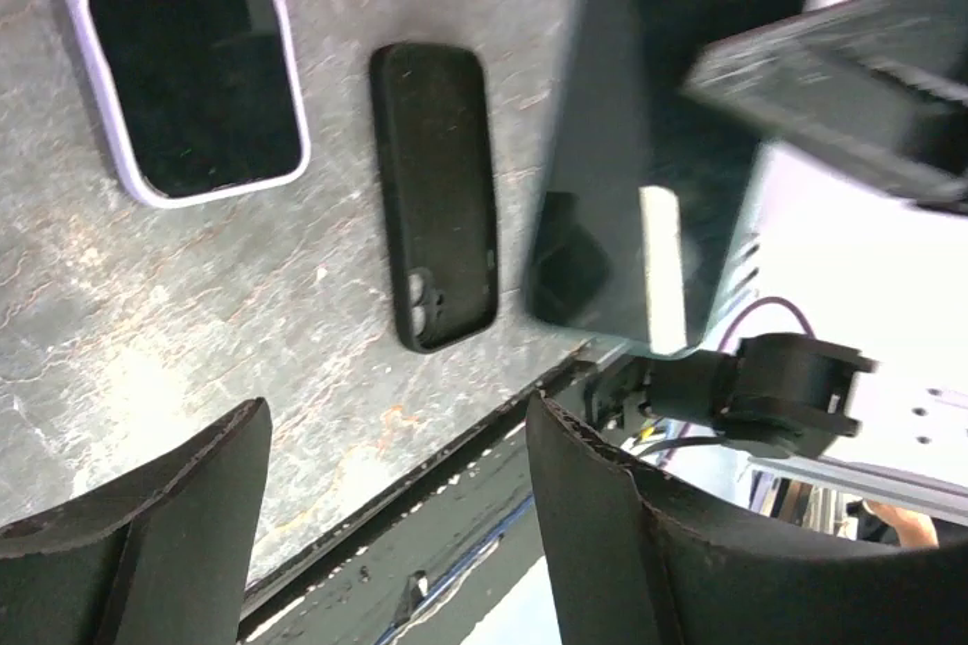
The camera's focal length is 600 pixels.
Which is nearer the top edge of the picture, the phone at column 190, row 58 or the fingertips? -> the phone at column 190, row 58
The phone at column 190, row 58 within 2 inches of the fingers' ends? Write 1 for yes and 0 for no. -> 0
